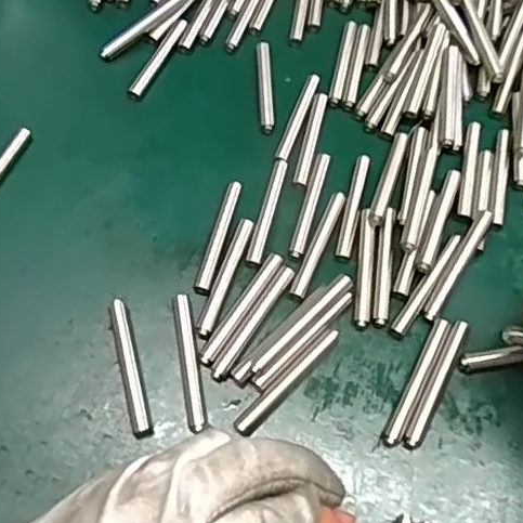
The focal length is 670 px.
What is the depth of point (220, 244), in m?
0.31
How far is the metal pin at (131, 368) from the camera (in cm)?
28.6
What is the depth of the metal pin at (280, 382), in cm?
28.5
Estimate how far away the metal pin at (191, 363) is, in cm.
28.4
